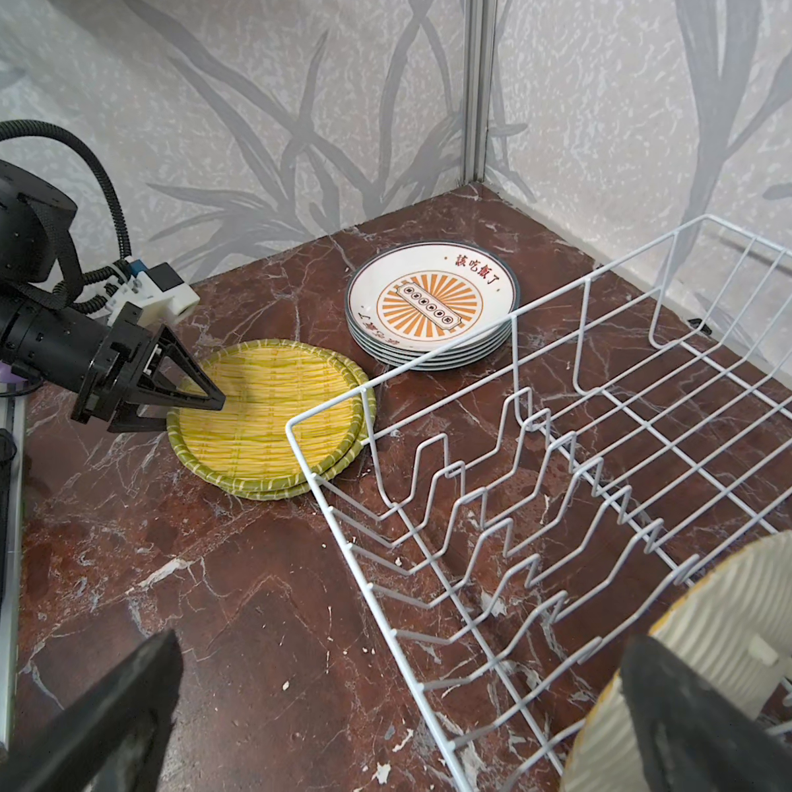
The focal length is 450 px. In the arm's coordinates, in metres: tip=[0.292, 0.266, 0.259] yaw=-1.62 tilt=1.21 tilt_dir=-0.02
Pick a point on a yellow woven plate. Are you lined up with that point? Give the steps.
Yellow woven plate: at (276, 377)
Spot straight below the gripper: (425, 777)
Offset right in the picture ≈ -0.147 m
Offset up in the picture ≈ 0.307 m
Picture right, in the arm's axes = (cos(yaw), sin(yaw)) = (cos(-1.62), sin(-1.62)) = (-0.049, -0.999)
Picture up, in the arm's axes = (-sin(yaw), cos(yaw)) = (0.999, -0.049)
Move = offset right × picture right + offset up × picture up = -0.147 × (-0.049, -0.999) + 0.307 × (0.999, -0.049) = (0.314, 0.132) m
New position = tip + move = (0.292, 0.266) + (0.314, 0.132) = (0.606, 0.398) m
Distance to move = √(0.314² + 0.132²) = 0.341 m
Lined up (within 0.02 m)? 0.341 ≥ 0.02, so no
